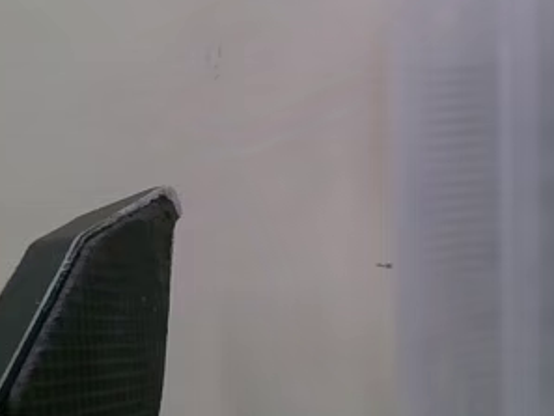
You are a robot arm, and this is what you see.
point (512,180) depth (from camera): 8.1 cm.
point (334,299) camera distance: 12.3 cm.
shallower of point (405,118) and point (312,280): Point (405,118).
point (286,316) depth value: 12.4 cm.
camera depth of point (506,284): 8.4 cm.
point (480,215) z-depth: 8.4 cm.
